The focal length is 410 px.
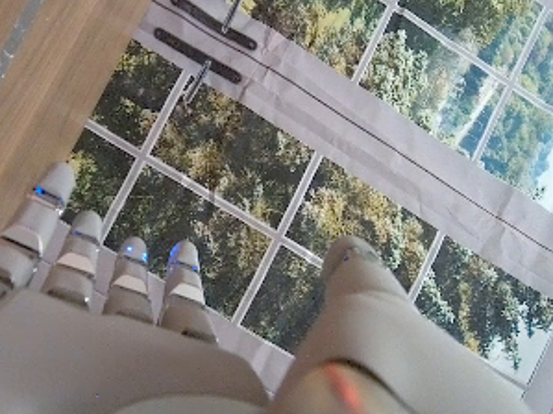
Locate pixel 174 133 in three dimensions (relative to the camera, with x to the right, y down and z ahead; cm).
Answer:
(-13.3, -8.7, 51.4)

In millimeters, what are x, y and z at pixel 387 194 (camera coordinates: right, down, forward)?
(141, -14, 593)

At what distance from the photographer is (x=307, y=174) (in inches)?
22.02

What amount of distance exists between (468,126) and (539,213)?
0.150 meters

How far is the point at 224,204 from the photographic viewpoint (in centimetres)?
52.7

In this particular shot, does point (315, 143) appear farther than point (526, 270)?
No

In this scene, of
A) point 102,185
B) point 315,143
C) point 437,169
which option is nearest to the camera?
point 102,185

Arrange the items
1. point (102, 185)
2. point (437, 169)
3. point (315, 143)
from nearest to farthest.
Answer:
1. point (102, 185)
2. point (315, 143)
3. point (437, 169)

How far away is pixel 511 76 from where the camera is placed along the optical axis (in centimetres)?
65.6

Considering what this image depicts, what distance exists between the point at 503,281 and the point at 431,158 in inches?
7.40

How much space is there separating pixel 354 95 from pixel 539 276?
1.145ft

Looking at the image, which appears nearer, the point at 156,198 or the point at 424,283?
the point at 156,198

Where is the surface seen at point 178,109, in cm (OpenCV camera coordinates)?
(-12.9, -11.5, 51.7)

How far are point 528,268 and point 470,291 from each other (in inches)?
3.49

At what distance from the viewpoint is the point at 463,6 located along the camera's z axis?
0.640m

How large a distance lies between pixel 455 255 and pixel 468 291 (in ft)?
0.158

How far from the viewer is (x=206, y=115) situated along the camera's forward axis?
1.726ft

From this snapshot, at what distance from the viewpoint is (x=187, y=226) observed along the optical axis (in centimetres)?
51.2

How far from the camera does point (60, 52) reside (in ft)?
1.013

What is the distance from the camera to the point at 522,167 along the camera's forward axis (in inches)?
25.75

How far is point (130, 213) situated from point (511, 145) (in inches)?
20.96

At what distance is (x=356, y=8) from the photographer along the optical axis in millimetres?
594

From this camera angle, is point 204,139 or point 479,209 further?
point 479,209
